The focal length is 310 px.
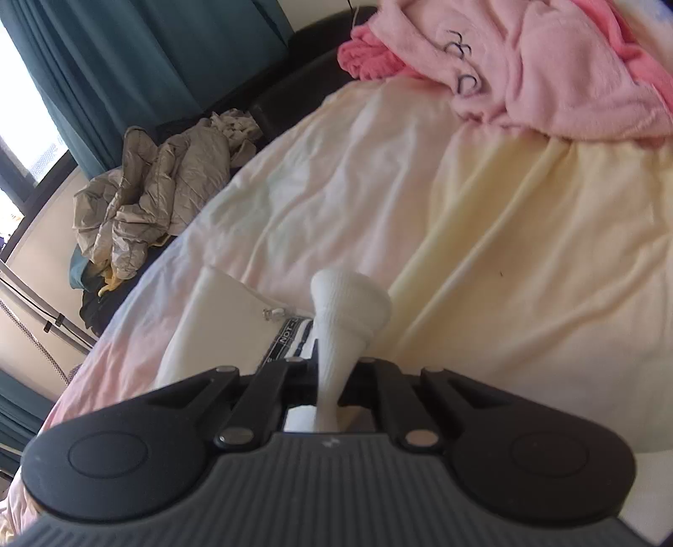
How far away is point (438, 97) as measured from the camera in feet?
1.18

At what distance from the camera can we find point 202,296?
0.24m

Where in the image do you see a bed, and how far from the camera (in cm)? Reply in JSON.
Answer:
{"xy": [526, 236], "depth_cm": 19.1}

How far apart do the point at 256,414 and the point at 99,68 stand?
4.920 feet

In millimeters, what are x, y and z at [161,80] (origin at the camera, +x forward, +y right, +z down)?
(1033, -727, -828)

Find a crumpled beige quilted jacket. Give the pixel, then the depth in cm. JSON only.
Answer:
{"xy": [160, 198], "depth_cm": 81.5}

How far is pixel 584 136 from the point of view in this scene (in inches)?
7.83

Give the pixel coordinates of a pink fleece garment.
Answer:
(568, 63)

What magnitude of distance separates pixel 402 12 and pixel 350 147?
0.866ft

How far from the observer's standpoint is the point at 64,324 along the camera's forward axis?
2.797 feet

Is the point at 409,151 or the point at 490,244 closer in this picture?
the point at 490,244

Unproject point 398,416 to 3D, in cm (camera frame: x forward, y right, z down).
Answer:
(6.4, 1.5, 3.2)

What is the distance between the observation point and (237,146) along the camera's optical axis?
36.99 inches

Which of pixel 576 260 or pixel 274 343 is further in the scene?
pixel 274 343

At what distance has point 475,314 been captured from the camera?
6.96 inches

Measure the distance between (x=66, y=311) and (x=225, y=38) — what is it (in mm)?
1472

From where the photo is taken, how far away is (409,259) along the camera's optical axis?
223 millimetres

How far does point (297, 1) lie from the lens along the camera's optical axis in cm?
111.7

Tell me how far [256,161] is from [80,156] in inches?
42.49

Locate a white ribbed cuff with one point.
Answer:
(349,307)

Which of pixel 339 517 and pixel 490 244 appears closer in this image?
pixel 339 517
